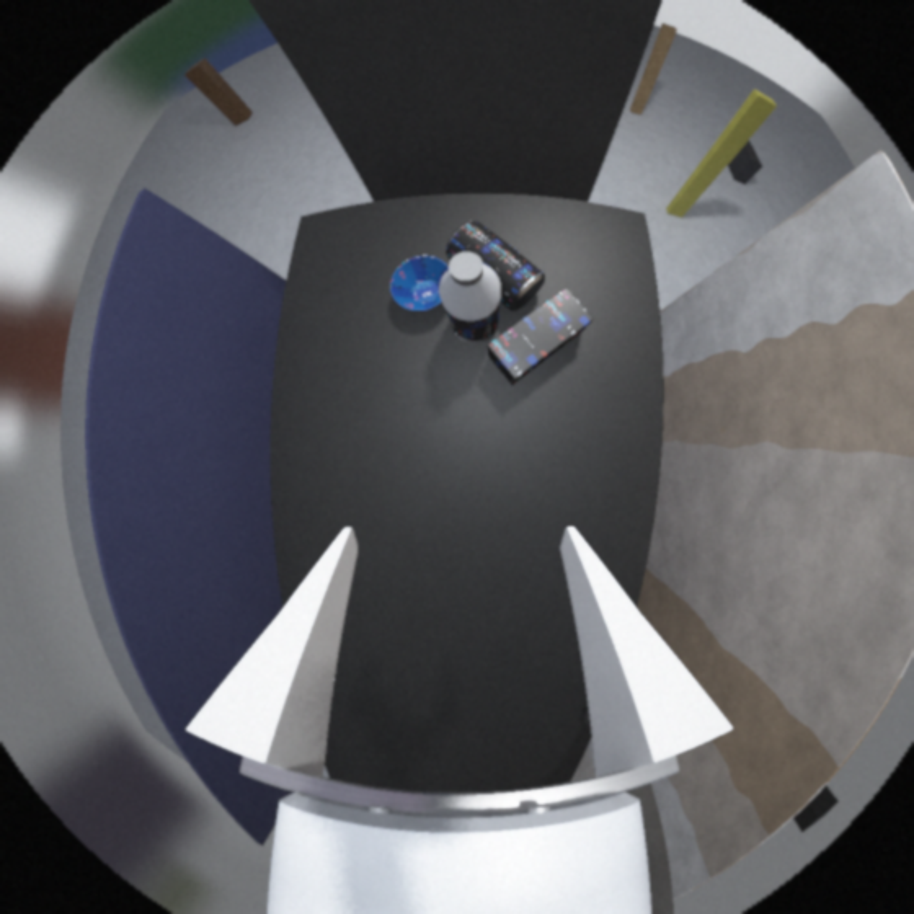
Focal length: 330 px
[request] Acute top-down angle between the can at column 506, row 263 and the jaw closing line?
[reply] Around 46 deg.
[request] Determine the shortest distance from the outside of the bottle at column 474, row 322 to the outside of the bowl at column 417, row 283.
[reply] Around 0.009 m.
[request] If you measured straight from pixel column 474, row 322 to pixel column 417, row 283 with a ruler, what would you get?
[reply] Around 0.149 m.
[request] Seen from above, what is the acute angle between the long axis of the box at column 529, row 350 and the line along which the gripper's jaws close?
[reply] Around 38 deg.
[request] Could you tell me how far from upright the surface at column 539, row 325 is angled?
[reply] Around 90 deg.
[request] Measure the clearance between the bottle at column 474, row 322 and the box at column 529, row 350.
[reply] Around 0.017 m.
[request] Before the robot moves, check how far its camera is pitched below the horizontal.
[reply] Around 83 deg.
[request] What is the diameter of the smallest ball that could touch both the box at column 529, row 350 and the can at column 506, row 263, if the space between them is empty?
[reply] Around 0.023 m.
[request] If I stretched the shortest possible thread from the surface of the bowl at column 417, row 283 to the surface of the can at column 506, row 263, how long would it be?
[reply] Around 0.011 m.
